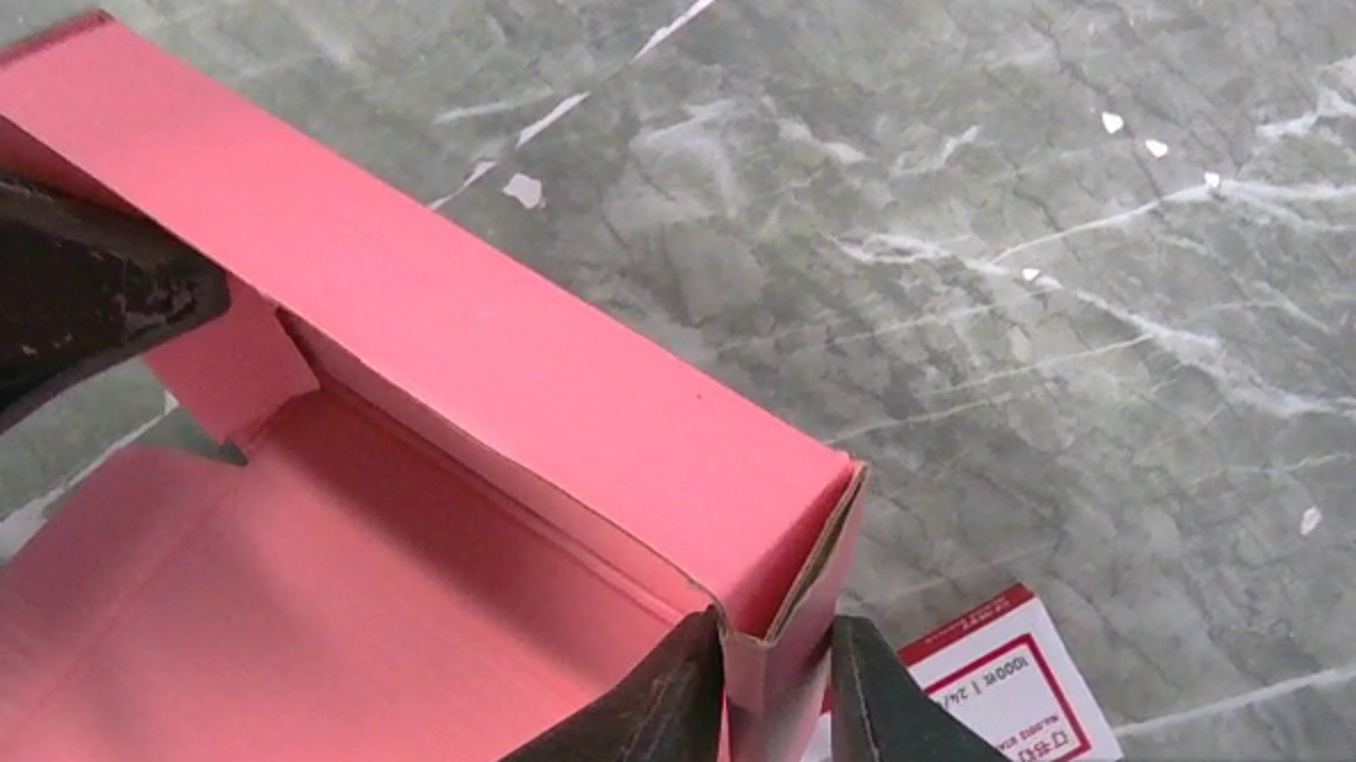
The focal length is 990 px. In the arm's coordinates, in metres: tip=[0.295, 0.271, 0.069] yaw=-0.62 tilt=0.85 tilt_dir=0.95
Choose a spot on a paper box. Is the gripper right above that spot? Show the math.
Paper box: pixel (297, 626)
Going straight down, the gripper lands at: (778, 637)
Gap right in the image ~ -0.098 m
Gap up in the image ~ -0.005 m
Image right, in the arm's axes = (cos(yaw), sin(yaw)) = (cos(-0.62), sin(-0.62)) = (0.814, -0.581)
Image up, in the arm's axes = (-sin(yaw), cos(yaw)) = (0.581, 0.814)
Move = gap right * image right + gap up * image up = -0.098 * (0.814, -0.581) + (-0.005) * (0.581, 0.814) = (-0.083, 0.053) m
Target = tip + move = (0.295, 0.271) + (-0.083, 0.053) = (0.212, 0.324) m
Length of the move = sqrt((-0.083)**2 + 0.053**2) = 0.098 m
Lined up (within 0.02 m)? 0.098 >= 0.02, so no
